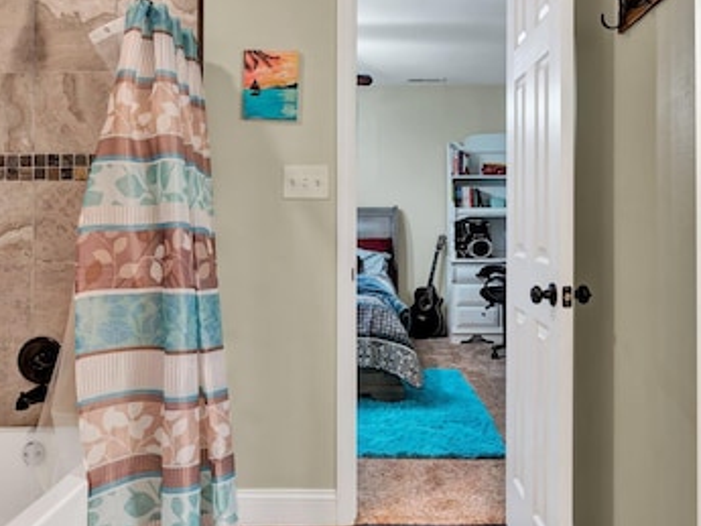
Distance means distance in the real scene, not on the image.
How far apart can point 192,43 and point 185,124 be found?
12.7 inches

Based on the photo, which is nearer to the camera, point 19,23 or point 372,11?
point 19,23

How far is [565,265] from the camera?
167 cm

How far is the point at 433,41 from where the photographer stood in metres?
4.86

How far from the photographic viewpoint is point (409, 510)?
8.46 ft

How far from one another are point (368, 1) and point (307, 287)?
2332 millimetres

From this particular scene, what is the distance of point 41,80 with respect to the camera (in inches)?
96.7

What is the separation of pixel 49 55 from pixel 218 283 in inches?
44.0

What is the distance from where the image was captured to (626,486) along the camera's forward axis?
1667 mm

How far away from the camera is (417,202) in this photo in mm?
6529

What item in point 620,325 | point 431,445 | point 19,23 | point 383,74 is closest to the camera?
point 620,325

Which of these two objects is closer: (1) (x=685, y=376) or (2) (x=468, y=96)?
(1) (x=685, y=376)

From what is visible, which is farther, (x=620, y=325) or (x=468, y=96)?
(x=468, y=96)

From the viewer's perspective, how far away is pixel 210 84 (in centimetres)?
244

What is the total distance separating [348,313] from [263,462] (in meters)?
0.66

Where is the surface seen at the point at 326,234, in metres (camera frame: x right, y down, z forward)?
(-0.09, -0.12, 2.45)

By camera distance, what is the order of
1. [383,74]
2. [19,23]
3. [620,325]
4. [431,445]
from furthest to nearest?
[383,74] → [431,445] → [19,23] → [620,325]

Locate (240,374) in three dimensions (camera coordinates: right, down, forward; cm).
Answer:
(-42, 43, 251)

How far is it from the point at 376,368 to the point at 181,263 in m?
2.20

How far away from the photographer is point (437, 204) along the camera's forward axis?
21.4 feet

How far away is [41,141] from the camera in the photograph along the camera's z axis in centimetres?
248

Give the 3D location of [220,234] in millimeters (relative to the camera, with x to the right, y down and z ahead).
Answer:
(-503, -118, 2485)

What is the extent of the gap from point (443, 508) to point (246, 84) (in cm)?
186
